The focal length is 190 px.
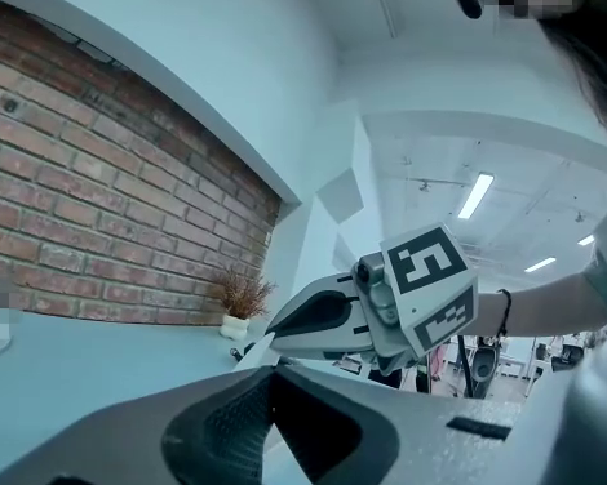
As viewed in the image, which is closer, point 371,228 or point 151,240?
point 151,240

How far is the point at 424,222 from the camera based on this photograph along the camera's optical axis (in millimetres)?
3962

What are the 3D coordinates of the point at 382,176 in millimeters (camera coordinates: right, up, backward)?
(1251, 1052, -3027)

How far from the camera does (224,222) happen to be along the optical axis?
726mm

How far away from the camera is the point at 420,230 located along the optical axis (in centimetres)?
17.0

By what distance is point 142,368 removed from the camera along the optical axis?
24.8 cm

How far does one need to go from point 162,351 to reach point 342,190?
105.8cm

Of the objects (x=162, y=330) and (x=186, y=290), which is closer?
(x=162, y=330)

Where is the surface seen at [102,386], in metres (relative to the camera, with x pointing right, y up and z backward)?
(-0.299, -0.212, -0.150)

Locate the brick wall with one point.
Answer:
(48, 200)

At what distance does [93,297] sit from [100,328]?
0.087 meters

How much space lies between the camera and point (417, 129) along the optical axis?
3.834ft

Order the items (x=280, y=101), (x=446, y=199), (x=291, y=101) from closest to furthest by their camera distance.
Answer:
(x=280, y=101)
(x=291, y=101)
(x=446, y=199)

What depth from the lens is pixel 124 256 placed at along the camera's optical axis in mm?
400

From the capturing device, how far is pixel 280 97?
2.550 feet

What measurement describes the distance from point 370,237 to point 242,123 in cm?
248.6

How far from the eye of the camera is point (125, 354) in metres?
0.261

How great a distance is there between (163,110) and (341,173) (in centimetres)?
78.4
